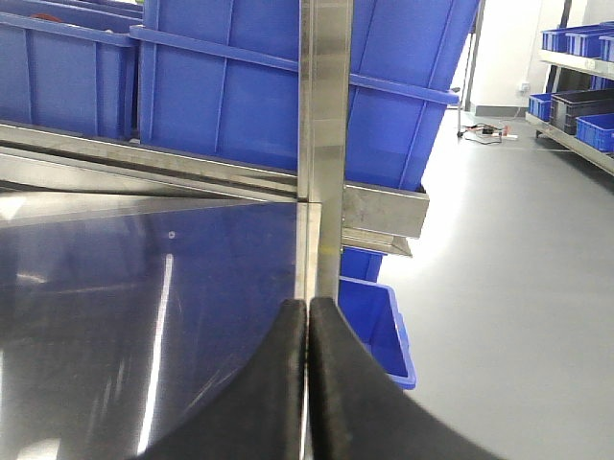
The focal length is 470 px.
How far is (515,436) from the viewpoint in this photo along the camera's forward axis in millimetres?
1271

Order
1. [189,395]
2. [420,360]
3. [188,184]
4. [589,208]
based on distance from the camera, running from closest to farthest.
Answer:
[189,395]
[188,184]
[420,360]
[589,208]

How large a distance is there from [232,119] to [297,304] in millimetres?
633

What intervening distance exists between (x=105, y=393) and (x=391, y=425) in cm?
31.0

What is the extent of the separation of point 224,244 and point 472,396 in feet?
3.817

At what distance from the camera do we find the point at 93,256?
0.498 m

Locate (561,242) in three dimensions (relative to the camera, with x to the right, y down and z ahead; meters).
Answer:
(1.263, 0.140, 2.372)

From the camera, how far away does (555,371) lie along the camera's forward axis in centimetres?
151.5

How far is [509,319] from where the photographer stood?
5.804 ft

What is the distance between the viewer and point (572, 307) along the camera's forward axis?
1.850 meters

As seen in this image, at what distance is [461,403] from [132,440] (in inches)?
50.82

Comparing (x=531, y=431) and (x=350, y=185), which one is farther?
(x=531, y=431)

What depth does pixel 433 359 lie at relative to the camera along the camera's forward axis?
1.550 meters

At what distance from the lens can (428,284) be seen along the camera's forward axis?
1.985 m

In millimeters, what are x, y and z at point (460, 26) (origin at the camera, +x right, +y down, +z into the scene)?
(209, -257, 652)

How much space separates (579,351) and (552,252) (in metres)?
0.763

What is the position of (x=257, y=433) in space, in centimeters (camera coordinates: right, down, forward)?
(-0.6, 2.9, 6.3)

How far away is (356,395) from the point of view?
75 mm

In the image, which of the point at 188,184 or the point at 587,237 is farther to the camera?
the point at 587,237

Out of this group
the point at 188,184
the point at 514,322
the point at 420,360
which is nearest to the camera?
the point at 188,184

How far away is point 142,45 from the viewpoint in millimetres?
680

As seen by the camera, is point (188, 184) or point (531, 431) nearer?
point (188, 184)

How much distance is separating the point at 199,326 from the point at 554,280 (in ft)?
6.598
